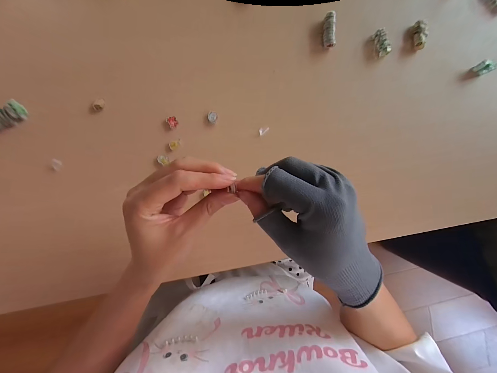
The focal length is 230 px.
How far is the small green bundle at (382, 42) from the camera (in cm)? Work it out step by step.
Edges: (376, 30), (386, 55)
Real span: about 3.8 cm
Span in the image = sqrt((386 - 376)^2 + (55 - 30)^2) = 27 px
Depth = focal length * real span / span in the image = 230 * 3.8 / 27 = 32.4 cm
